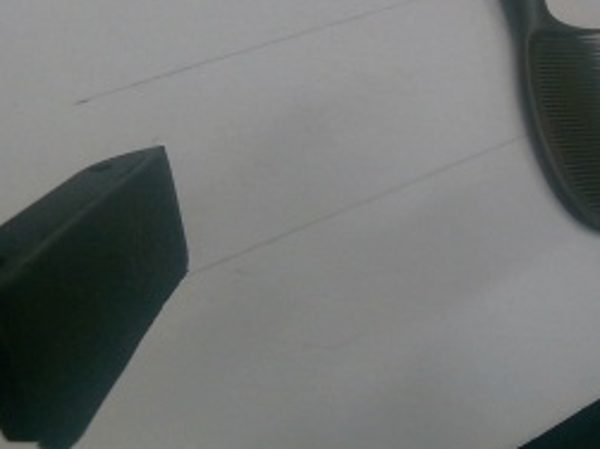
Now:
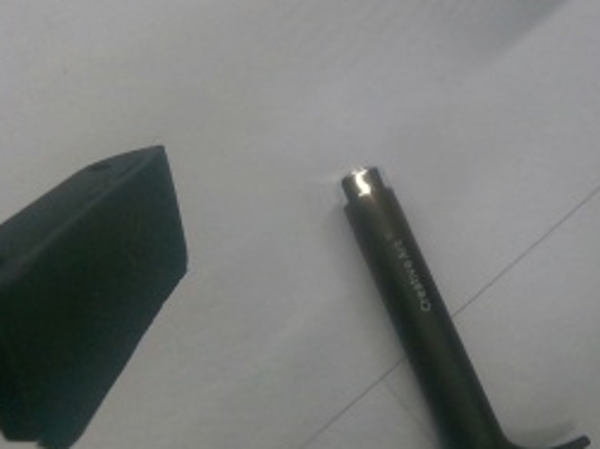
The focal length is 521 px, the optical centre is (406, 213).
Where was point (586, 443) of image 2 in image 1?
[599, 40]
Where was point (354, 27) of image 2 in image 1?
out of view
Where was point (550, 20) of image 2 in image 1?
out of view
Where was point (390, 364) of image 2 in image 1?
out of view
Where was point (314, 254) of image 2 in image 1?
out of view
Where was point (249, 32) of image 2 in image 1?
out of view
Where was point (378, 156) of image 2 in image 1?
out of view
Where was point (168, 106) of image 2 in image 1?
out of view
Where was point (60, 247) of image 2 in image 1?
on the gripper
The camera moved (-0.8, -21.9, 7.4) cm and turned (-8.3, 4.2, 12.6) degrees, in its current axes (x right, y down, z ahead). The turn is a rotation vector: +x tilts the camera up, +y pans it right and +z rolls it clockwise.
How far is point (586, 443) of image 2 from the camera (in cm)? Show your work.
Match in image 1: (599, 40)
Lens distortion: small
Corrected for the turn = (599, 40) rotated by (8.3, -4.2, -12.6) degrees = (516, -80)
Shift in y = -80 - 443 = -523 px
Pixels from centre = -80 - 213 = -293 px
Depth = (focal length · move down - pixels from centre · move ahead) / shift = (521 · (-21.9) - (-293) · 7.4) / (-523) = (-11409.9 - (-2168.2)) / (-523) = -9241.7 / (-523) = 17.7 cm
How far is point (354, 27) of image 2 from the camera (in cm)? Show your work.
Match in image 1: out of view, so can't triangulate
Depth ≈ 21.8 cm
